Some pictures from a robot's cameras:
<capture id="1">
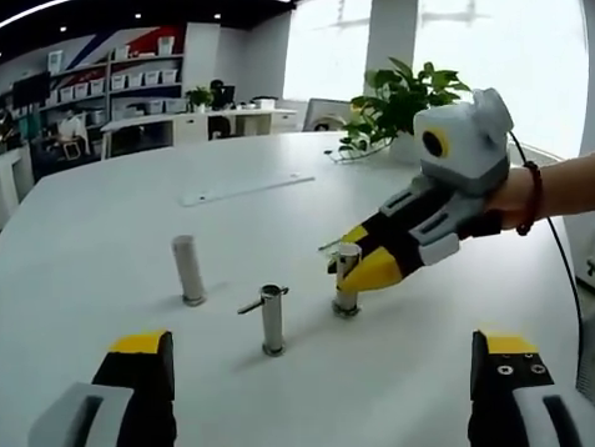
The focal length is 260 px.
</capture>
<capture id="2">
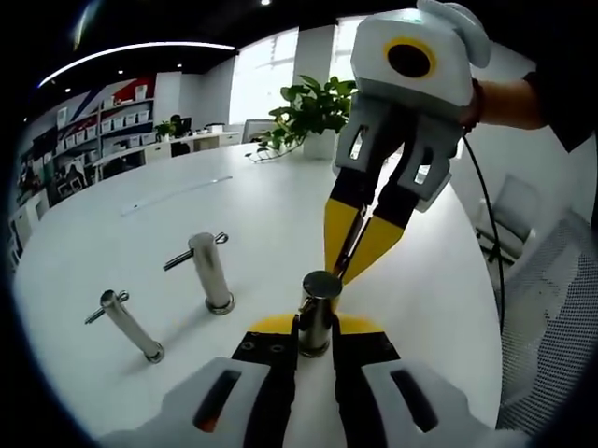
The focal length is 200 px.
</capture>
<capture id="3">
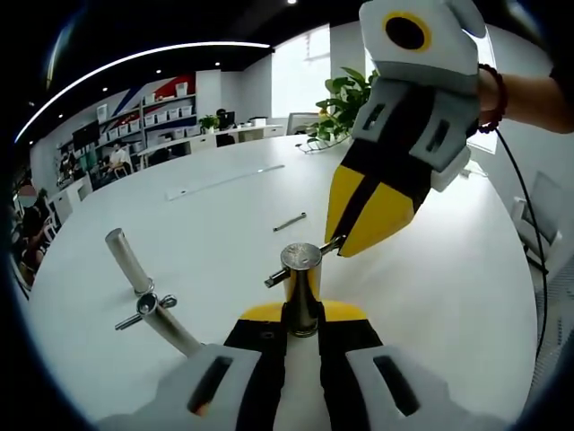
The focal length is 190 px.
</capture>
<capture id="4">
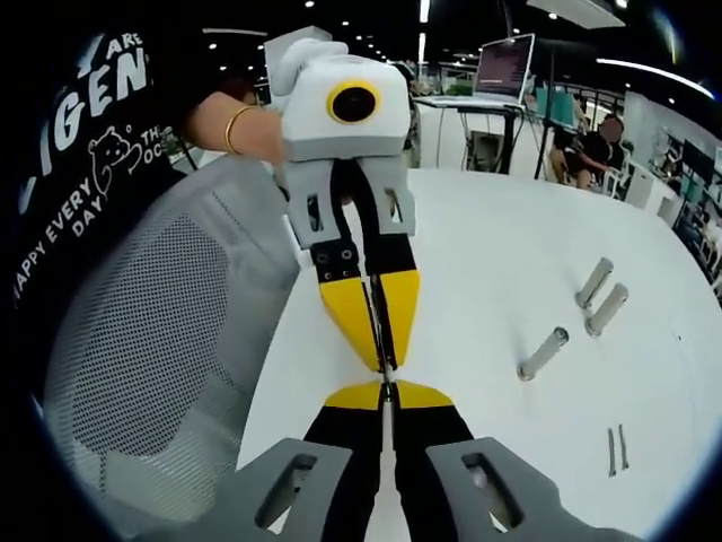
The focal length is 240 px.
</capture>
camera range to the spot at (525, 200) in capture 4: 0.387 m
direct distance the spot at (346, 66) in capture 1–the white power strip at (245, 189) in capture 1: 3.218 m
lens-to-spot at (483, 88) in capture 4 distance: 0.565 m
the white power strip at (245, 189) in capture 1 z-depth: 0.512 m
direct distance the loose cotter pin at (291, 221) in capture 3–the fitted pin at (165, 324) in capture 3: 0.188 m
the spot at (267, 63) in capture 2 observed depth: 2.566 m
